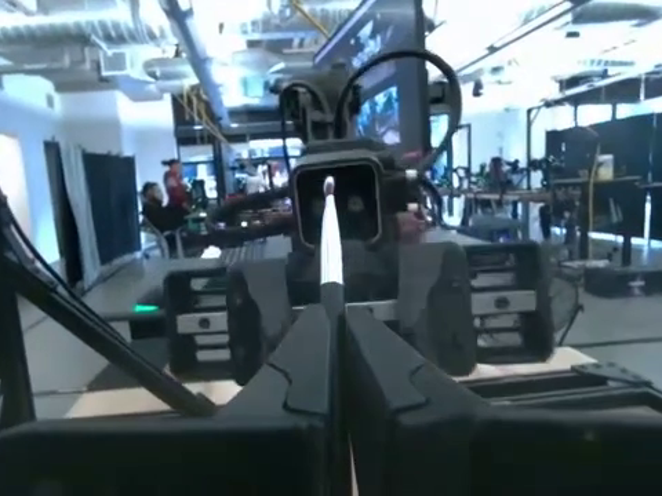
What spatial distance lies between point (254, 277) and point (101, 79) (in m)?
5.184

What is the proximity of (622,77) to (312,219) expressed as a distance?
5591 mm

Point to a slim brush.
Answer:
[328, 226]

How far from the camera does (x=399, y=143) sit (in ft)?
2.814

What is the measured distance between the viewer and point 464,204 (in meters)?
5.049

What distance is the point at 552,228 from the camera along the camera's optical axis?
14.892 ft

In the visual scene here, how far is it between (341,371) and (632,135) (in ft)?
17.828

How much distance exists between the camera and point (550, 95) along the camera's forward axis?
4.824m

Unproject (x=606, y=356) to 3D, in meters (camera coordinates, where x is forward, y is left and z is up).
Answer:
(2.673, -1.548, -0.614)

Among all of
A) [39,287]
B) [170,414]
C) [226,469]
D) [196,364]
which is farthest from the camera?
[170,414]

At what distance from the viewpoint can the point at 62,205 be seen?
14.437ft

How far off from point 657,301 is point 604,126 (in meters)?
1.943

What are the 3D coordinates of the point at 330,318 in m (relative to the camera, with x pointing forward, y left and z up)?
(0.099, 0.000, -0.016)

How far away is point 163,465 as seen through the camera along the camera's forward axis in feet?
0.112

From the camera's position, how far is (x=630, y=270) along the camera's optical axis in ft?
12.555

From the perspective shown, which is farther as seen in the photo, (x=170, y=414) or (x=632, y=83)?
(x=632, y=83)

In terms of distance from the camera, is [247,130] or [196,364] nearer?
[196,364]

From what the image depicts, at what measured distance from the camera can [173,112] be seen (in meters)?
4.636
